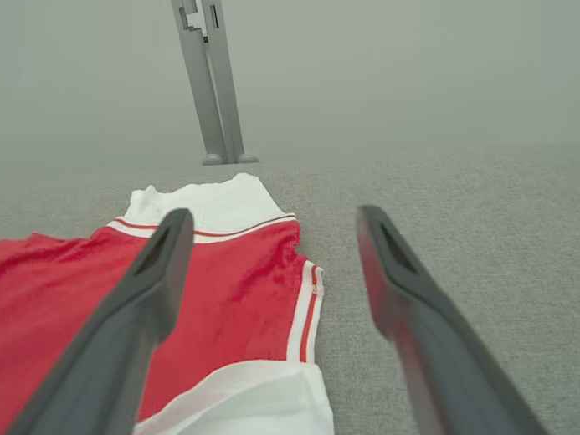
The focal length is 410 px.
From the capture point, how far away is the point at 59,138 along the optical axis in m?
0.772

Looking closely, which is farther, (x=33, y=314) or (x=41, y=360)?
(x=33, y=314)

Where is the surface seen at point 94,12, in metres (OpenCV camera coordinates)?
(-0.324, -0.341, 0.636)

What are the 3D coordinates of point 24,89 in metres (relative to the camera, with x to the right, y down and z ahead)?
(-0.495, -0.238, 0.716)

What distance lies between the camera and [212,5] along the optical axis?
61.9 cm

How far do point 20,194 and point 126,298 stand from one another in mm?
461

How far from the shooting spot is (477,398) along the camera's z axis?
0.065 metres

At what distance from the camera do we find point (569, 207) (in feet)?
1.150

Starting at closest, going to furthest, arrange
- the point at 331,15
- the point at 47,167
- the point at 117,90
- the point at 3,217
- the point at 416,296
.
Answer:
1. the point at 416,296
2. the point at 3,217
3. the point at 331,15
4. the point at 117,90
5. the point at 47,167

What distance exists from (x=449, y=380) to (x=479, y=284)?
23.9 centimetres

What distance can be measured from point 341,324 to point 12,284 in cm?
24.5

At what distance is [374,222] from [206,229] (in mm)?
259

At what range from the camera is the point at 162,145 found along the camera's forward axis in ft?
2.547

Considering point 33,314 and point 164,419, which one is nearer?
point 164,419

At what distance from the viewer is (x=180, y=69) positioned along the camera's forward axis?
27.08 inches

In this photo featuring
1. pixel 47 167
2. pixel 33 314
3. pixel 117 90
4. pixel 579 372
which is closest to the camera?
pixel 579 372

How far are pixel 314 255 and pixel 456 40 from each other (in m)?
0.502

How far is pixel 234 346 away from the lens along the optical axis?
247mm

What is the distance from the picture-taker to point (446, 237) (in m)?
0.326

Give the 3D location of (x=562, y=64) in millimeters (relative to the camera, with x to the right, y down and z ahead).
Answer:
(427, -240, 653)

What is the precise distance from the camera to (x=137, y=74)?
0.695 m

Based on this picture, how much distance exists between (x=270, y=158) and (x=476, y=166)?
426 millimetres

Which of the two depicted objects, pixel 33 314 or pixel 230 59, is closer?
pixel 33 314
